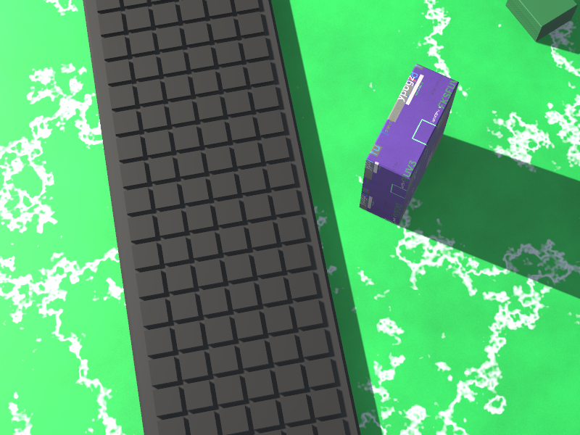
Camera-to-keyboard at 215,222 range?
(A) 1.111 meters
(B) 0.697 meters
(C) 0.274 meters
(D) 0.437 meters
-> B
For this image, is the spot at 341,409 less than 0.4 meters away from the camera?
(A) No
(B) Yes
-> A
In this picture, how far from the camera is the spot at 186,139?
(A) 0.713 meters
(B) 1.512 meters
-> A
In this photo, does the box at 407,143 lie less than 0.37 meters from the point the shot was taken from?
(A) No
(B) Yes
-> A
